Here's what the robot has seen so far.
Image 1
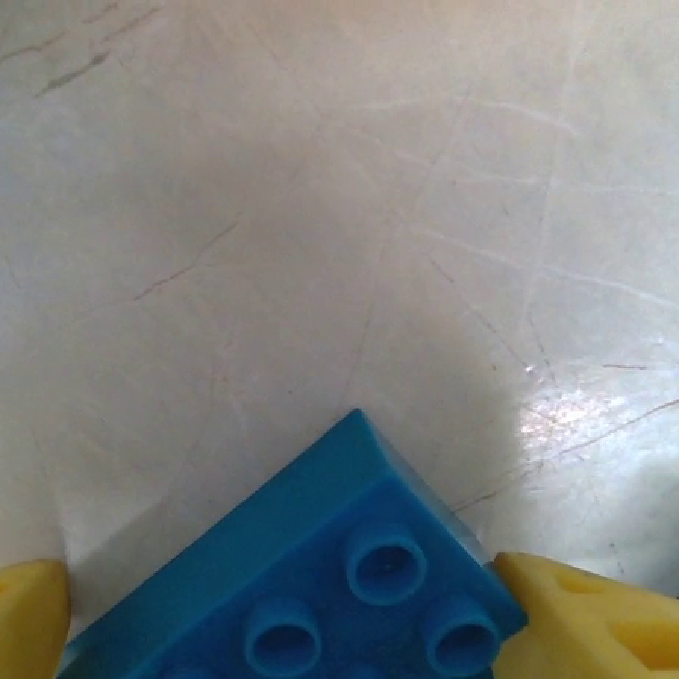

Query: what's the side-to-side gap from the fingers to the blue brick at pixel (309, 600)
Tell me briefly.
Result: Looks like 0.4 centimeters right.
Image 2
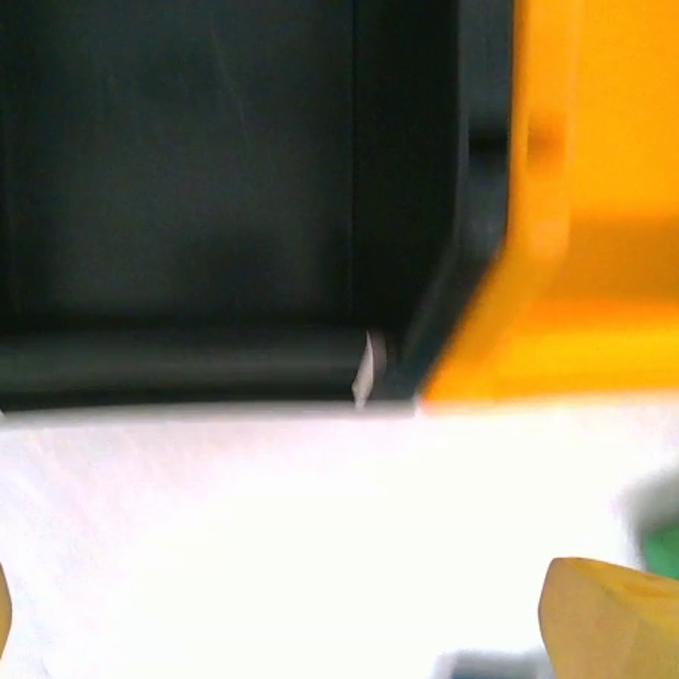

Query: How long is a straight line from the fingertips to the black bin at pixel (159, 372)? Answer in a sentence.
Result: Distance is 6.3 centimeters.
